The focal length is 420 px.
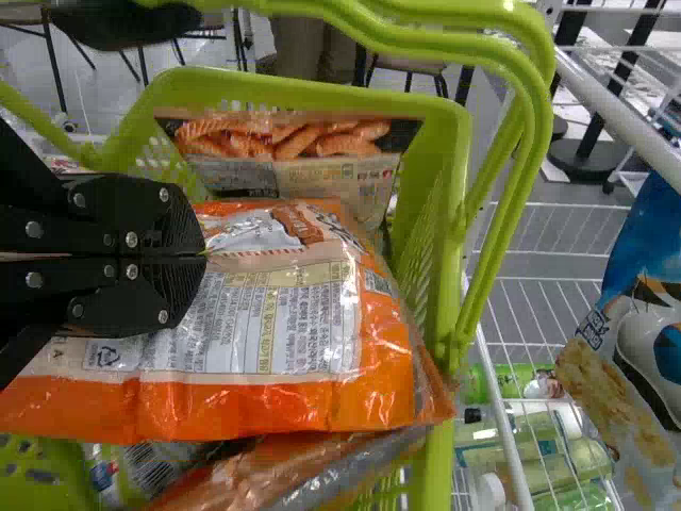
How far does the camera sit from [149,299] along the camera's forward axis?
13.7 cm

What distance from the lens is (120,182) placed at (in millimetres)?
123

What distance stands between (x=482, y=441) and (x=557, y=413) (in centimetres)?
11.7

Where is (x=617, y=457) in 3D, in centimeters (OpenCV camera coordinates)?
(23.7, 17.8, 36.1)

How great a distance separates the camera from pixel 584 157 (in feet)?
6.675

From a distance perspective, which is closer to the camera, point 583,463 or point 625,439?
point 625,439

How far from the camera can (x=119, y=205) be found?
0.411 ft

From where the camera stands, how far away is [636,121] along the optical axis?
225mm

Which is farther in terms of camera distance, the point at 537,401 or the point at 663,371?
the point at 537,401

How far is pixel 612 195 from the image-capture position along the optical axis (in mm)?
1862

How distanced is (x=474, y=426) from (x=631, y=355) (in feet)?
1.113

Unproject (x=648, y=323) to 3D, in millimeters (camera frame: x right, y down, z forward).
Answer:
(246, 57, 336)

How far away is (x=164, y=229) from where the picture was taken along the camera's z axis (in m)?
0.150

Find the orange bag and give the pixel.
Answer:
(278, 391)

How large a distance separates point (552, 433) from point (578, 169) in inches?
66.89

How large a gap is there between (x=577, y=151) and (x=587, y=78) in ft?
6.824

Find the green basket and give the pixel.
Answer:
[318, 94]

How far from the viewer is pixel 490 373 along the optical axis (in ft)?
1.395
